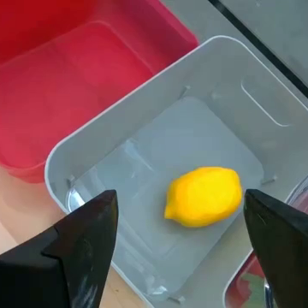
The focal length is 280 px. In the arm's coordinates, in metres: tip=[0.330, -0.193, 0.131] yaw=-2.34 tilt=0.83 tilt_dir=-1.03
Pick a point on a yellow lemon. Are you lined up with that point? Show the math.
Yellow lemon: pixel (203, 197)
Spot straight below the gripper: (125, 244)
Error right in the picture ≈ 0.053 m
Error up in the picture ≈ 0.032 m
Picture right, in the arm's axes = (cos(yaw), sin(yaw)) = (cos(-2.34), sin(-2.34)) = (-0.696, -0.718)
Picture up, in the arm's axes = (-sin(yaw), cos(yaw)) = (0.718, -0.696)
Move = error right * picture right + error up * picture up = 0.053 * (-0.696, -0.718) + 0.032 * (0.718, -0.696) = (-0.014, -0.060) m
New position = tip + move = (0.330, -0.193) + (-0.014, -0.060) = (0.316, -0.253) m
Length of the move = sqrt((-0.014)^2 + (-0.060)^2) = 0.062 m
Lined up (within 0.02 m)? 0.062 >= 0.02, so no
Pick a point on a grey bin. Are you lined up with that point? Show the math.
Grey bin: pixel (134, 146)
Spot straight below the gripper: (125, 244)
Error right in the picture ≈ 0.004 m
Error up in the picture ≈ 0.086 m
Picture right, in the arm's axes = (cos(yaw), sin(yaw)) = (cos(-2.34), sin(-2.34)) = (-0.696, -0.718)
Picture up, in the arm's axes = (-sin(yaw), cos(yaw)) = (0.718, -0.696)
Move = error right * picture right + error up * picture up = 0.004 * (-0.696, -0.718) + 0.086 * (0.718, -0.696) = (0.059, -0.063) m
New position = tip + move = (0.330, -0.193) + (0.059, -0.063) = (0.389, -0.256) m
Length of the move = sqrt(0.059^2 + (-0.063)^2) = 0.086 m
Lined up (within 0.02 m)? 0.086 >= 0.02, so no
